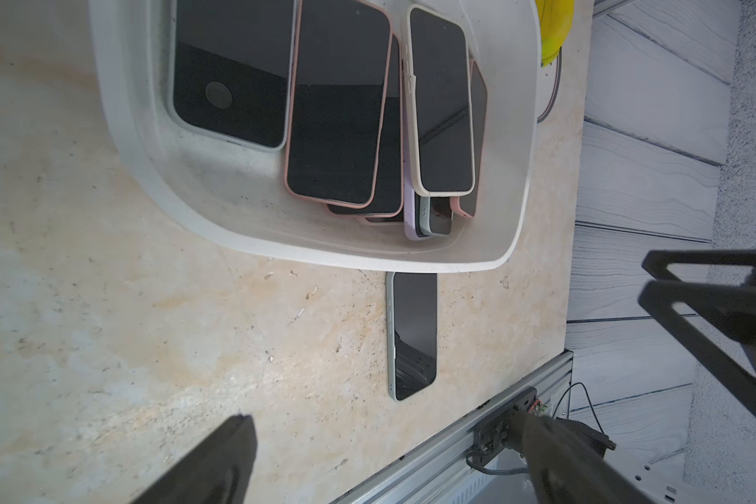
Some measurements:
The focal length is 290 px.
- How far off are the gripper fingertips from the white storage box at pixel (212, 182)? Roughly is fine.
- 0.19 metres
- Work out where to send the fingers, relative to themselves, to reach the pink phone at pixel (334, 131). Roughly is fine.
- left: 0.04 metres, then up: 0.07 metres, then forward: 0.19 metres
- Is the separation between the pink-cased phone at pixel (308, 198) and the tool tip below 0.4 metres?
- yes
